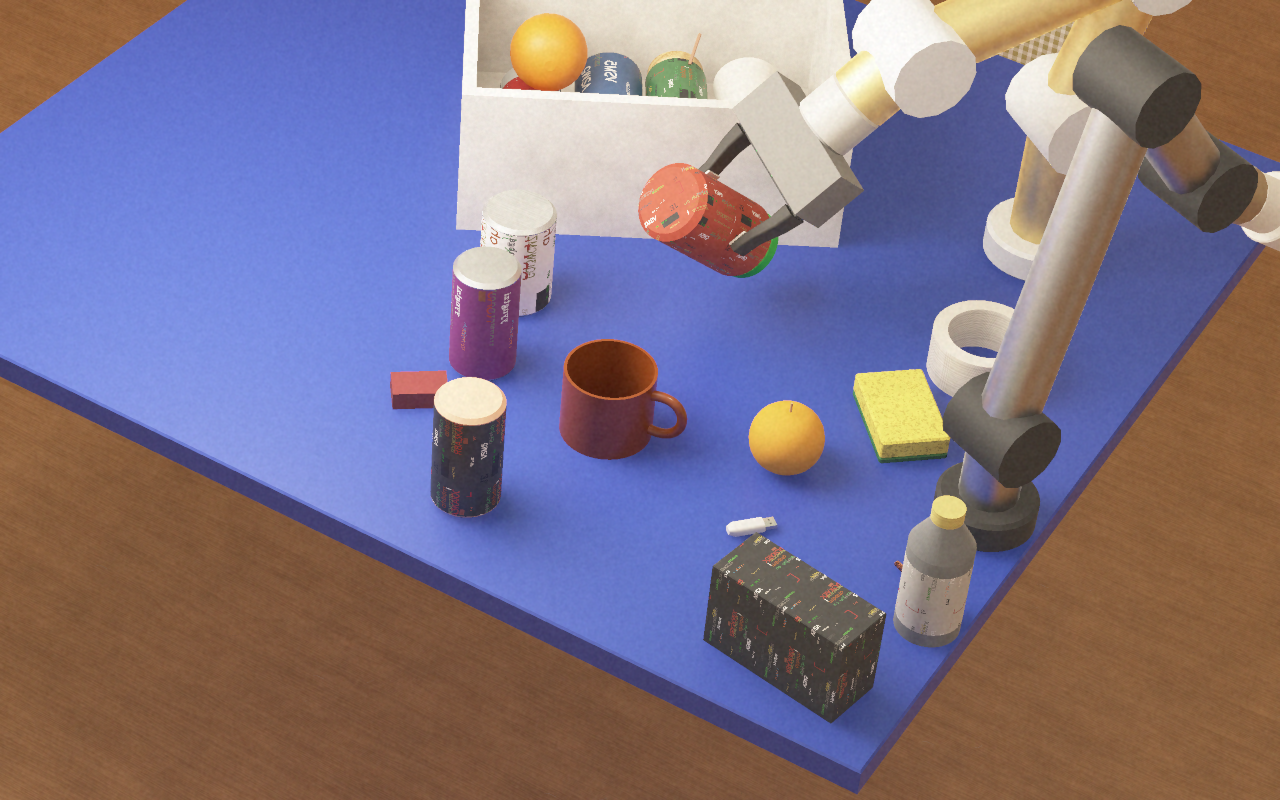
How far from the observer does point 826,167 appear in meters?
2.834

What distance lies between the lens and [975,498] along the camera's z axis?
9.032 feet

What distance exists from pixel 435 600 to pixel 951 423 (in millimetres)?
1169

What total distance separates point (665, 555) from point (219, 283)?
22.65 inches

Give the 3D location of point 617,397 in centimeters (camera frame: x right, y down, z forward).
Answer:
(-2.2, -0.2, 288.6)

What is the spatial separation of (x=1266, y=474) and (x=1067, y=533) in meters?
0.322

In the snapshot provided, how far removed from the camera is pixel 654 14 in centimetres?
325.1

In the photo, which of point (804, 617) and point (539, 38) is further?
point (539, 38)

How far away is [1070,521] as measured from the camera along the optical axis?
393.8 cm

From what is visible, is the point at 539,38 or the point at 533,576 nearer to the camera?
the point at 533,576

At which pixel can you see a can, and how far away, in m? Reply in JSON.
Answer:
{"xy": [524, 239], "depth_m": 2.909}

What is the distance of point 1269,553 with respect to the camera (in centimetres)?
392.0

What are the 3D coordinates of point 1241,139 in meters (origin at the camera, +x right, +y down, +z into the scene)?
(0.944, -0.409, 4.646)

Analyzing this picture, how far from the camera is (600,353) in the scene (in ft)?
9.351

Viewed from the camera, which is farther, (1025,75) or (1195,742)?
(1195,742)

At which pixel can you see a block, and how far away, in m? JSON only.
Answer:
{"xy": [415, 388], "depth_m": 2.853}

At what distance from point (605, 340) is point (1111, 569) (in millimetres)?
1251

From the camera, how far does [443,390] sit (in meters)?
2.696

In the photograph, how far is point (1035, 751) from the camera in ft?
11.862
